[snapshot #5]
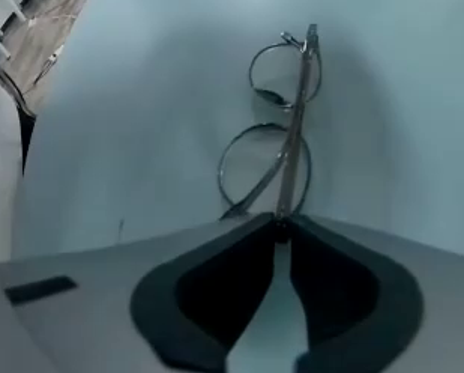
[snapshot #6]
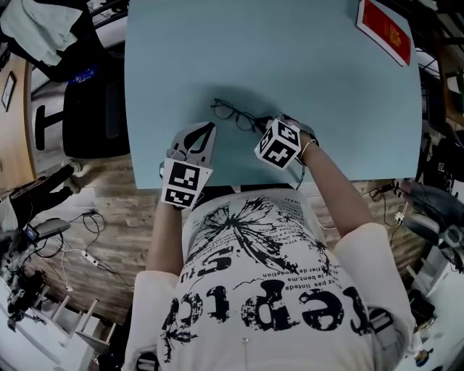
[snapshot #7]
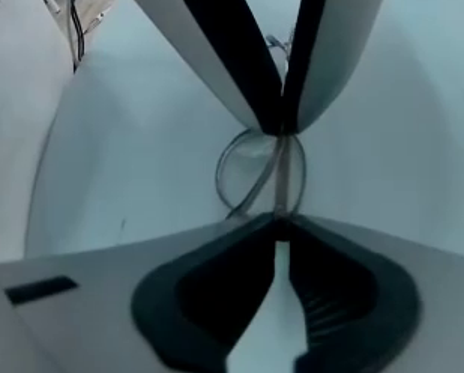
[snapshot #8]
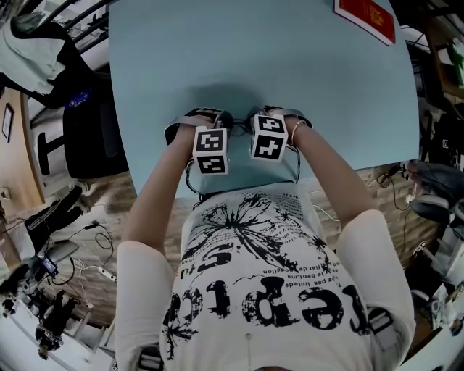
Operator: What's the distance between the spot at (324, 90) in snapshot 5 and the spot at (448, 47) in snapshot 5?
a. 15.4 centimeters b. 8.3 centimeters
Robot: a
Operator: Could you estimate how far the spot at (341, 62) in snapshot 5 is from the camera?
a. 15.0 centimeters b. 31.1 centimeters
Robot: a
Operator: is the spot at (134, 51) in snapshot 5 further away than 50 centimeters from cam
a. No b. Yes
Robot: a
